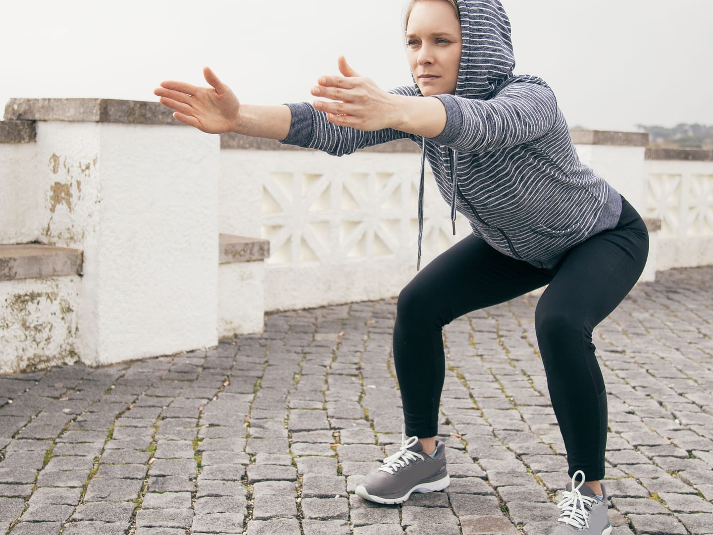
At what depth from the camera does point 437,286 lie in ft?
11.0

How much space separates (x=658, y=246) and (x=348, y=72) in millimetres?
8219

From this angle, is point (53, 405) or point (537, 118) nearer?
point (537, 118)

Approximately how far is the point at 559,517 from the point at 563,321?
2.27 feet

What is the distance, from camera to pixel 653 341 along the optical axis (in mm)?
6431

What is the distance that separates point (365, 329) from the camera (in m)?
6.56

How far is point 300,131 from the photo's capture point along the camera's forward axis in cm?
296

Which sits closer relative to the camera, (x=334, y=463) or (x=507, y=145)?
(x=507, y=145)

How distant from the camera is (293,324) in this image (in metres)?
6.65

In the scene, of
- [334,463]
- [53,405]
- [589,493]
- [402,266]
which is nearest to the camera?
[589,493]

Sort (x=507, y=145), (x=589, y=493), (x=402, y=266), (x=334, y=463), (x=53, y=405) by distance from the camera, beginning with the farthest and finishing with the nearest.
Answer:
(x=402, y=266) → (x=53, y=405) → (x=334, y=463) → (x=589, y=493) → (x=507, y=145)

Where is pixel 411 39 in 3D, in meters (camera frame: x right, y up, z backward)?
(0.17, 0.70, -2.93)

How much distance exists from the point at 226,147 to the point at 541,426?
3222 mm

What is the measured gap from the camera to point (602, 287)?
302 cm

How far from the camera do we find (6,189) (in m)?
5.47

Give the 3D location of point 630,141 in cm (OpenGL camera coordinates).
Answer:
(255, 117, -886)

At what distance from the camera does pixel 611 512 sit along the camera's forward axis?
333 cm

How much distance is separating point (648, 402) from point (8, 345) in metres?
3.32

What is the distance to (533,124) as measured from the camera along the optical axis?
2.59m

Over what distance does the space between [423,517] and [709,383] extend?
8.77 ft

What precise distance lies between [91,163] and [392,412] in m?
2.13

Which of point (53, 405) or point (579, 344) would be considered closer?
point (579, 344)

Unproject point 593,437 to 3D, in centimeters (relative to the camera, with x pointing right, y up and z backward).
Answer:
(76, -55, -307)
